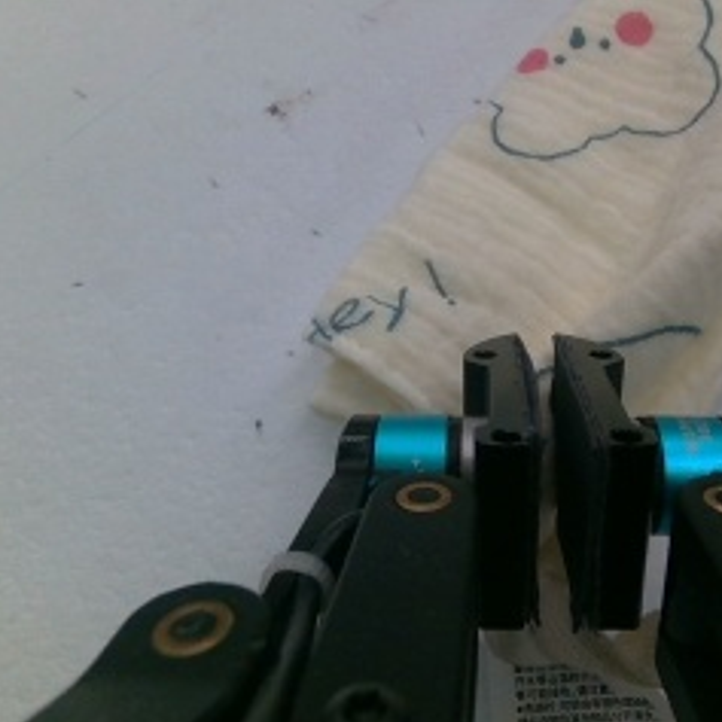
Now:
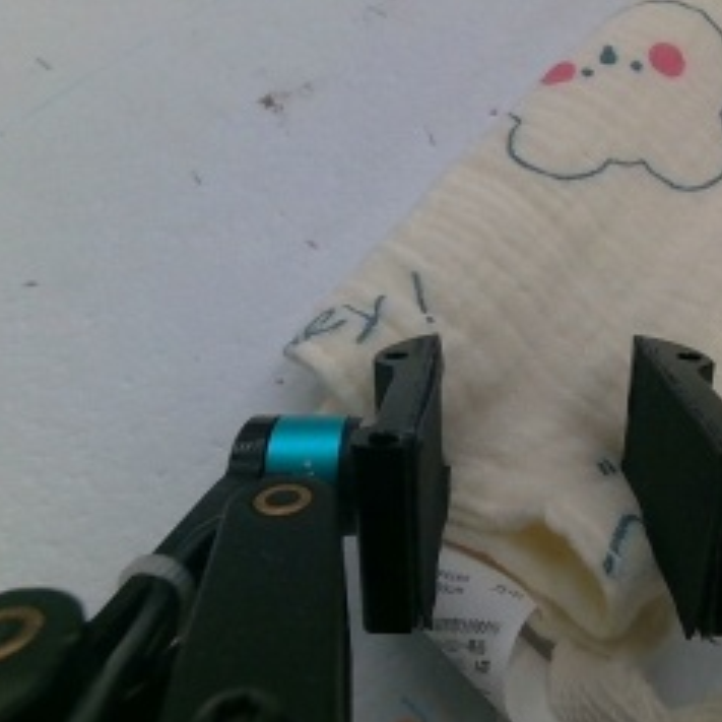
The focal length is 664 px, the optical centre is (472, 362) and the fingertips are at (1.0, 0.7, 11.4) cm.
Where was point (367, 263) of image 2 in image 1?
[375, 251]
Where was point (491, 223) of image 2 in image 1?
[489, 207]
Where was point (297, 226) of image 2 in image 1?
[302, 218]
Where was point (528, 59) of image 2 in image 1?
[505, 50]
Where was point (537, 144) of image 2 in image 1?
[519, 130]
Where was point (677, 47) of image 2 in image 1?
[644, 12]
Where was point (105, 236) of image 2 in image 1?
[138, 239]
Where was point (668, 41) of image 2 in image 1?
[634, 9]
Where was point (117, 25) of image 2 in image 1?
[140, 54]
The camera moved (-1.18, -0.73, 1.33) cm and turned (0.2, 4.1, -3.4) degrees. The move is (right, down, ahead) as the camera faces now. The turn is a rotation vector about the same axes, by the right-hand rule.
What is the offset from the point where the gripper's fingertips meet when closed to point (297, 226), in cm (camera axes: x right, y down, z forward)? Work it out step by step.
Same point in image 1: (302, 218)
Lens distortion: small
Corrected for the turn = (302, 218) rotated by (-0.2, -4.1, 3.4) degrees = (260, 206)
Disparity in x = 260 - 297 = -37 px
Pixels from centre = 260 - 472 = -212 px
Depth = (focal length * move right - pixels from centre * move ahead) / disparity = (664 * (-1.18) - (-212) * 1.33) / (-37) = (-783.52 - (-281.96)) / (-37) = -501.56 / (-37) = 13.6 cm
Right of the camera = (x - centre x) * depth / focal length = (297 - 472) * 13.6 / 664 = -3.6 cm
Down from the camera = (y - centre y) * depth / focal length = (226 - 362) * 13.6 / 664 = -2.8 cm
From the fingertips = (right, down, depth) - fingertips = (-3.6, -2.8, 13.6) - (1.0, 0.7, 11.4) = (-4.6, -3.5, 2.2) cm
Between the fingers? no
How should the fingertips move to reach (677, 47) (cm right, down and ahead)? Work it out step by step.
Same point in image 1: (644, 12)
Lens distortion: small
Corrected for the turn = (644, 12) rotated by (-0.2, -4.1, 3.4) degrees = (614, 30)
Disparity in x = 614 - 677 = -63 px
Pixels from centre = 614 - 472 = 142 px
Depth = (focal length * move right - pixels from centre * move ahead) / disparity = (664 * (-1.18) - 142 * 1.33) / (-63) = (-783.52 - 188.86) / (-63) = -972.38 / (-63) = 15.4 cm
Right of the camera = (x - centre x) * depth / focal length = (677 - 472) * 15.4 / 664 = 4.8 cm
Down from the camera = (y - centre y) * depth / focal length = (47 - 362) * 15.4 / 664 = -7.3 cm
From the fingertips = (right, down, depth) - fingertips = (4.8, -7.3, 15.4) - (1.0, 0.7, 11.4) = (3.8, -8.0, 4.0) cm
Between the fingers? no
